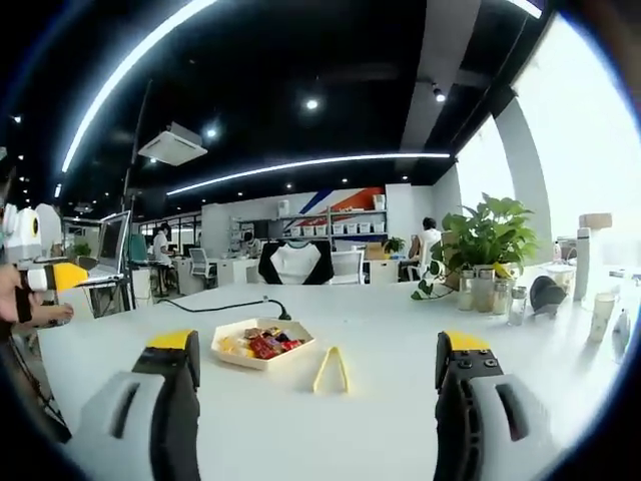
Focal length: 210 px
1. In this picture, how far from the camera is the smooth white table seen at column 402, row 331? Round it. Spell it out.
Forty-four centimetres.
2. Is it the surface at column 215, row 311 or the shallow angular paper tray seen at column 262, row 344 that's closer to the camera?
The shallow angular paper tray seen at column 262, row 344.
3. What depth would a depth sensor at the camera report for the surface at column 477, row 194? Round it. Spell it out.
Two hundred seventy centimetres.
